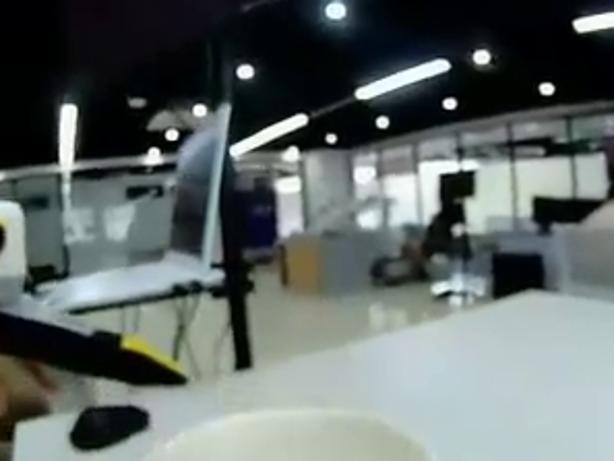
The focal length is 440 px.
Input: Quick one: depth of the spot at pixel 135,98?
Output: 492.6 cm.
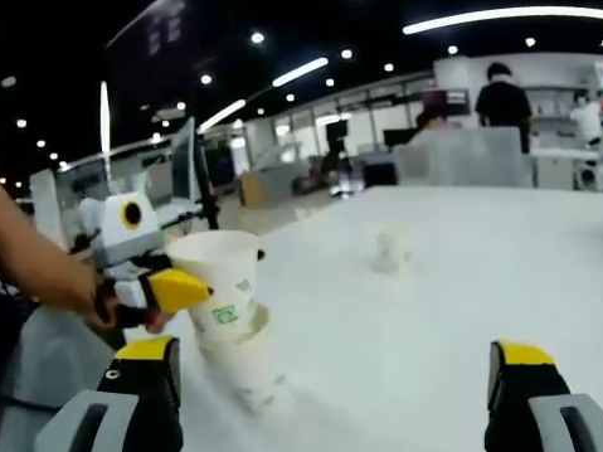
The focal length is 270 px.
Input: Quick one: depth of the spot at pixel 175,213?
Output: 68.7 cm.
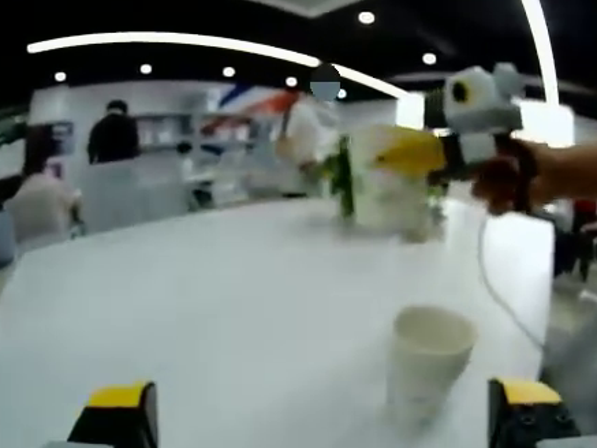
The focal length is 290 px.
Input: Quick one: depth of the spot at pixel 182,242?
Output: 78.4 cm.
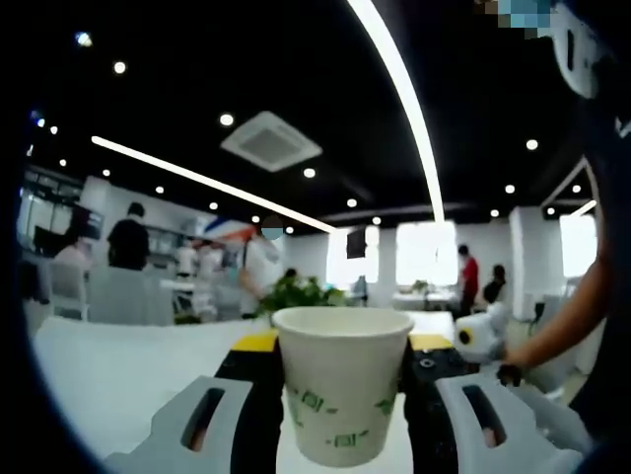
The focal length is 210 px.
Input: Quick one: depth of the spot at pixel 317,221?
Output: 574.3 cm.
